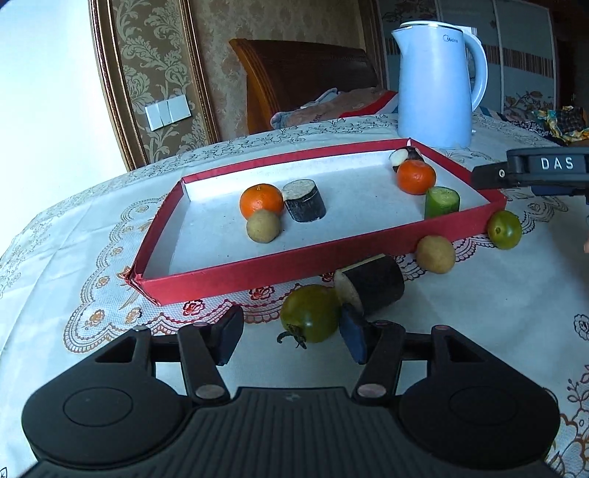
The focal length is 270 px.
which is deeper the point at column 293, row 66 or the point at column 109, row 253
A. the point at column 109, row 253 B. the point at column 293, row 66
Answer:
B
How much farther away does the point at column 230, row 204 sit than the point at column 200, row 264?
A. 84 millimeters B. 18 millimeters C. 39 millimeters D. 8 millimeters
Answer:
A
The point at column 103, row 245 or the point at column 266, row 228, farther from camera?
A. the point at column 103, row 245 B. the point at column 266, row 228
Answer:
A
What's the range from the camera to the point at column 320, row 189?
A. 311 millimeters B. 171 millimeters C. 94 millimeters D. 564 millimeters
Answer:
A
Distance of the point at column 200, row 264 relative to the point at column 293, row 66?
A. 355 millimeters B. 1425 millimeters C. 711 millimeters D. 177 millimeters
Answer:
B
